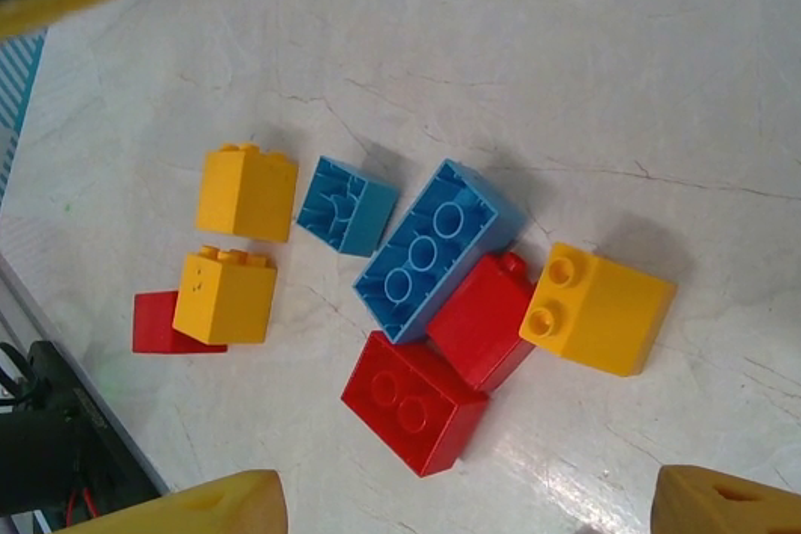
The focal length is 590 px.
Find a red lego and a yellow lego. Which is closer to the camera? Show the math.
Red lego: pixel (402, 388), depth ≈ 21.8 cm
Yellow lego: pixel (596, 309), depth ≈ 17.3 cm
Depths: 17.3 < 21.8
Closer: yellow lego
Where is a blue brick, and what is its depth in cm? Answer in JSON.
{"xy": [459, 222], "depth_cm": 21.8}
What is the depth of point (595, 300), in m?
0.173
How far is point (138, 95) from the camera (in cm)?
39.5
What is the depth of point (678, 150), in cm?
18.8
